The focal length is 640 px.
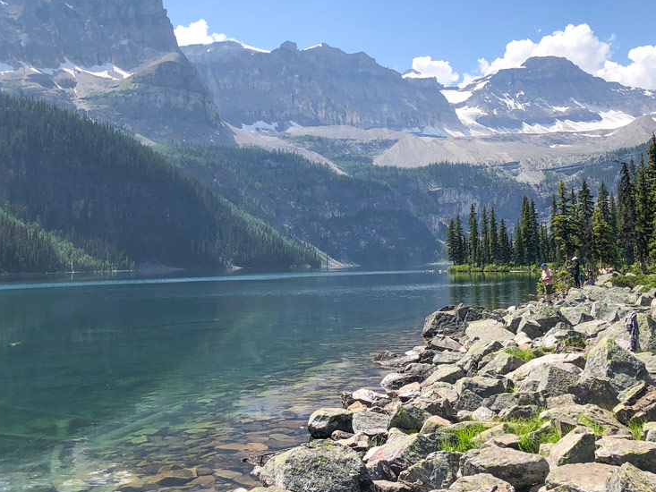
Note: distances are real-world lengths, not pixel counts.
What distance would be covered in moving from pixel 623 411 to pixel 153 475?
40.8 ft

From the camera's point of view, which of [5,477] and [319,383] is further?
[319,383]

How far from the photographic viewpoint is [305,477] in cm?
1410

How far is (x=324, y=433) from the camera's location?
21031mm

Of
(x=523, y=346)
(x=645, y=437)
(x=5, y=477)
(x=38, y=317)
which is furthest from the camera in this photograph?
(x=38, y=317)

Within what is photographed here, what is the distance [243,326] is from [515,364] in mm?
40003

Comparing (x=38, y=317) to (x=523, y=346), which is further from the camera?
(x=38, y=317)

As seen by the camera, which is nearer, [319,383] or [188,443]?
[188,443]

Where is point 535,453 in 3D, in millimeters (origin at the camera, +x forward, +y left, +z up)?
(15046, -4487, -4536)

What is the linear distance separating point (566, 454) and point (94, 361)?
110 ft

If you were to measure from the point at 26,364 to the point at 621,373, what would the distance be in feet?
110

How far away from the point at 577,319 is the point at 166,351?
1055 inches

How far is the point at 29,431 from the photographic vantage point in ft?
77.0

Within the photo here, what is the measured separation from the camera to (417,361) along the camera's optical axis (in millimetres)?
34735

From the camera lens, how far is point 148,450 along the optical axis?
20.8 meters

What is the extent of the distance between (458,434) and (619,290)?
34.5m

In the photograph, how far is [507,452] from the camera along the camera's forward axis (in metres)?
14.7

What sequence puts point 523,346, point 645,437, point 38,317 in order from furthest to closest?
point 38,317 → point 523,346 → point 645,437

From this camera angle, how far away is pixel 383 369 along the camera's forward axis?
117 feet

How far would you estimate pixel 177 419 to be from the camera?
2520 cm

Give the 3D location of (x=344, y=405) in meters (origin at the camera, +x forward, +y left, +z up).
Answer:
(26.48, -0.55, -6.37)

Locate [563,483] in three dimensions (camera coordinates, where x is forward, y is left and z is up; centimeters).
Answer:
(1292, -434, -442)

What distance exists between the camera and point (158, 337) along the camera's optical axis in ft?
176
